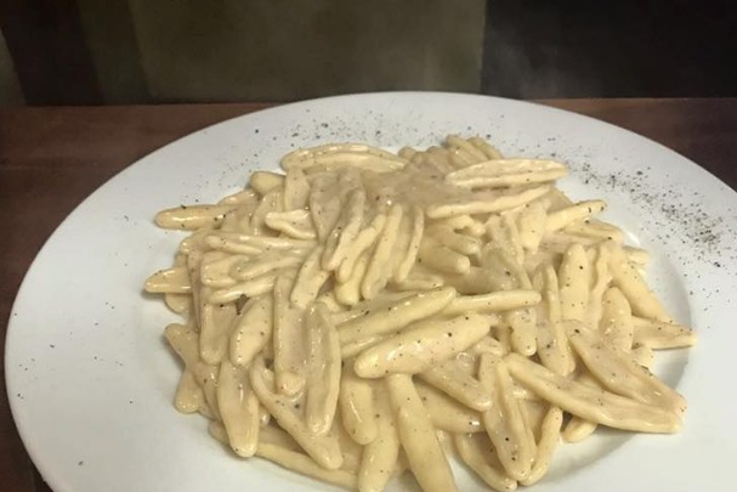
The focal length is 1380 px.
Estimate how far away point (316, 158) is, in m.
0.612
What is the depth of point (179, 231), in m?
0.580
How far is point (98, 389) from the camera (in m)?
0.487
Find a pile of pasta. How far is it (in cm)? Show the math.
Pixel: (412, 320)
Endpoints: (145, 286), (693, 339)
Size in the image = sqrt((693 - 145)**2 + (339 - 286)**2) = 551 px
Real size ~ 20.7 cm
Distance = focal length * real size / size in the image = 1380 * 20.7 / 551 = 51.8 cm
